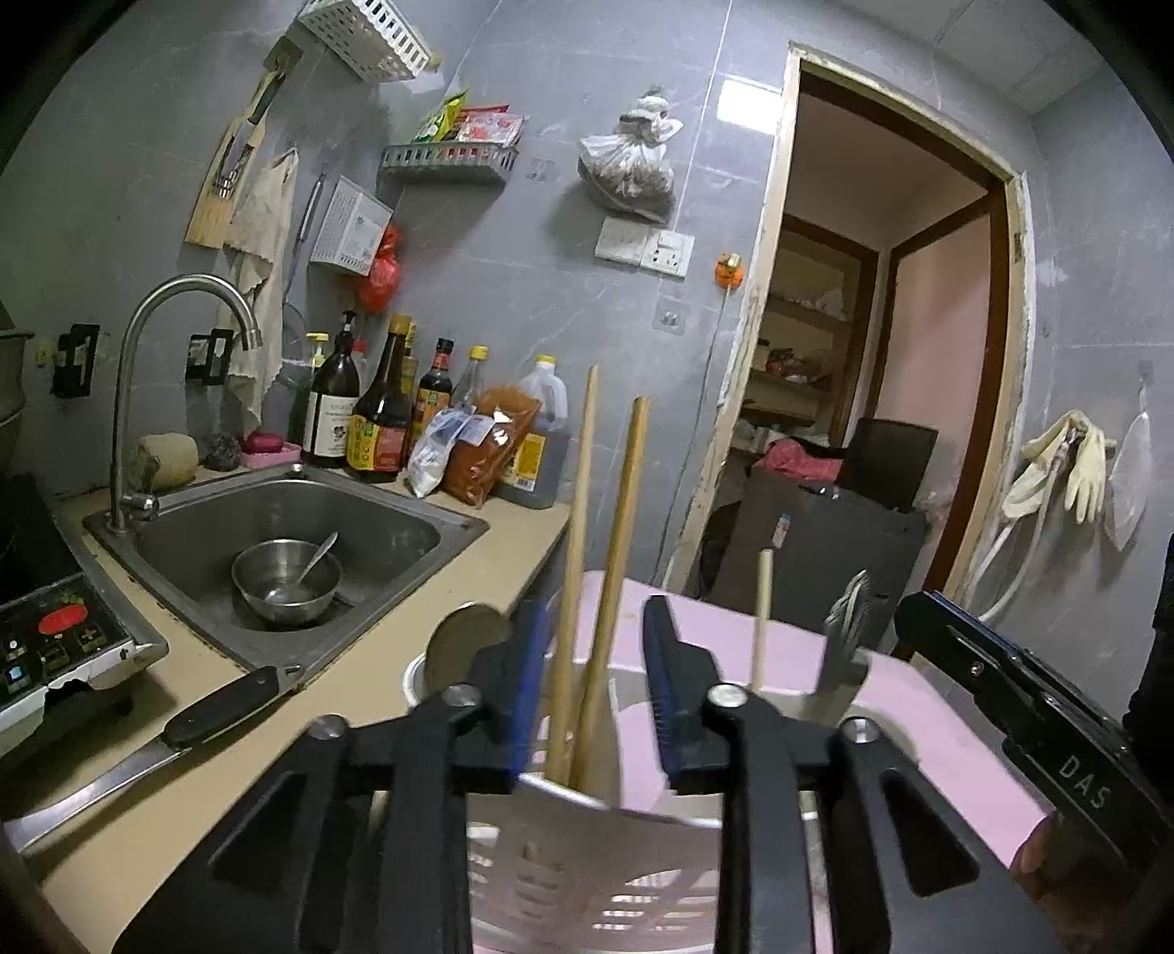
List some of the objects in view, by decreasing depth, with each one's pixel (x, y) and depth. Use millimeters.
dark sauce bottle: [434, 394]; 758 mm
clear plastic jug: [530, 479]; 733 mm
brown food bag: [471, 472]; 686 mm
white plastic basket: [492, 164]; 636 mm
dark sauce bottle: [381, 420]; 630 mm
stainless steel sink: [389, 544]; 596 mm
white plastic basket: [353, 226]; 581 mm
metal bowl: [267, 565]; 522 mm

